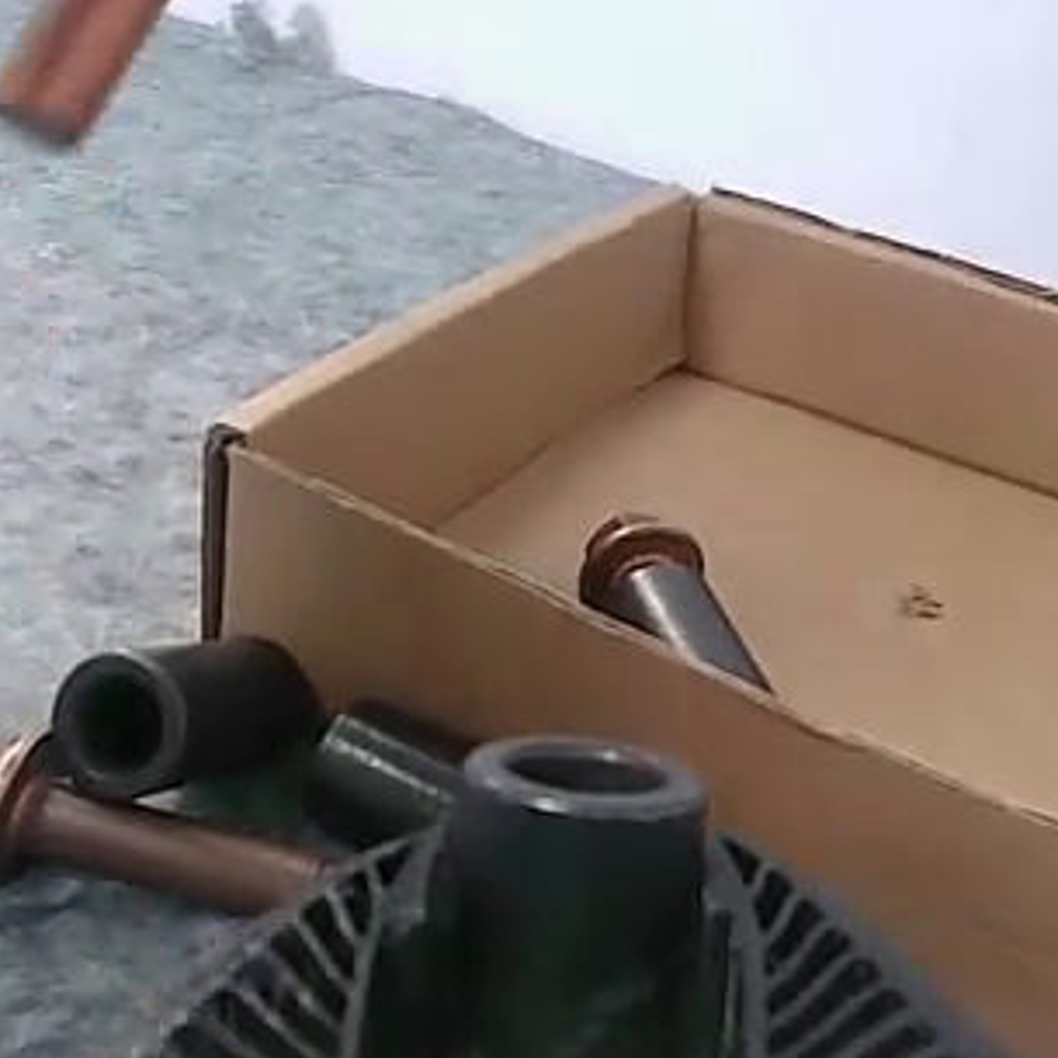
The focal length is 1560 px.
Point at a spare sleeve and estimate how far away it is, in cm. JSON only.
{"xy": [171, 716], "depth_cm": 18.8}
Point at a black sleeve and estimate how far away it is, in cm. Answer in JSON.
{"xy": [567, 1052], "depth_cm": 11.1}
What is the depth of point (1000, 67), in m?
0.41
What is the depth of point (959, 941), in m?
0.19
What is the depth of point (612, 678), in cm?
19.4
